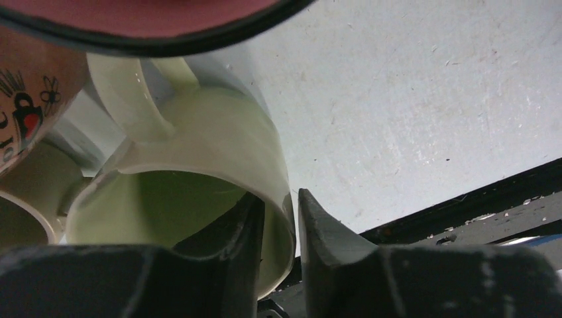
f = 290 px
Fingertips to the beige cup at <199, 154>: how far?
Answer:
0.062 metres
